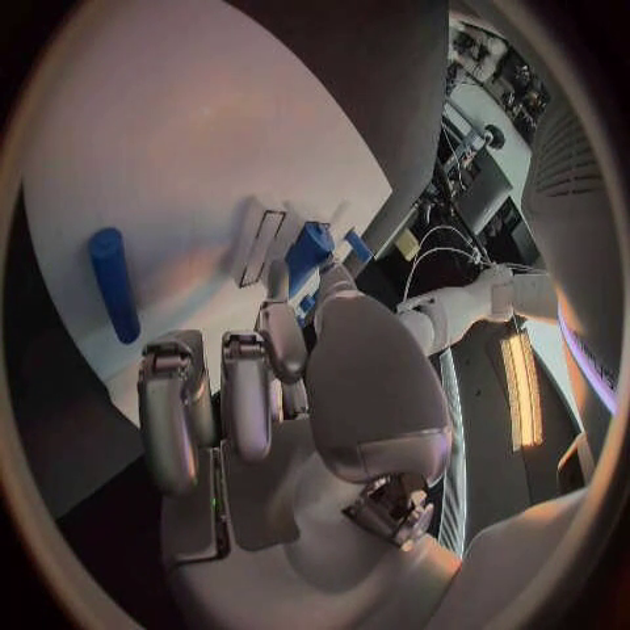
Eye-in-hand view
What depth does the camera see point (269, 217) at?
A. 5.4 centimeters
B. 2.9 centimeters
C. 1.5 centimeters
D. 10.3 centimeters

D

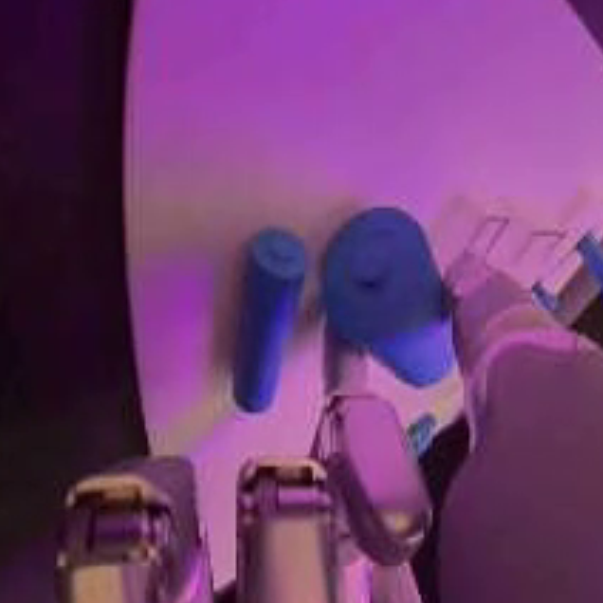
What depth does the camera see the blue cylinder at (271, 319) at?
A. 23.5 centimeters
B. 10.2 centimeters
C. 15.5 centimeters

B

